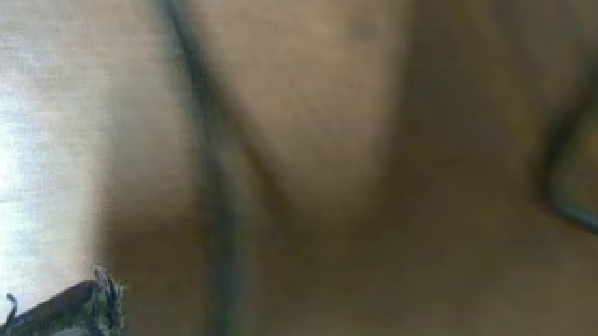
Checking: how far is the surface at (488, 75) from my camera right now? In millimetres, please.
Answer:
141 mm
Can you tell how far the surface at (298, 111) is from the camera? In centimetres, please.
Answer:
13.2 cm
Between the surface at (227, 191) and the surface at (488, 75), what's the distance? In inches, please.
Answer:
2.6 in
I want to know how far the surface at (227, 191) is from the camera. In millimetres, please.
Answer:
131 mm
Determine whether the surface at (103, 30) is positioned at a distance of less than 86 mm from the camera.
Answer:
no
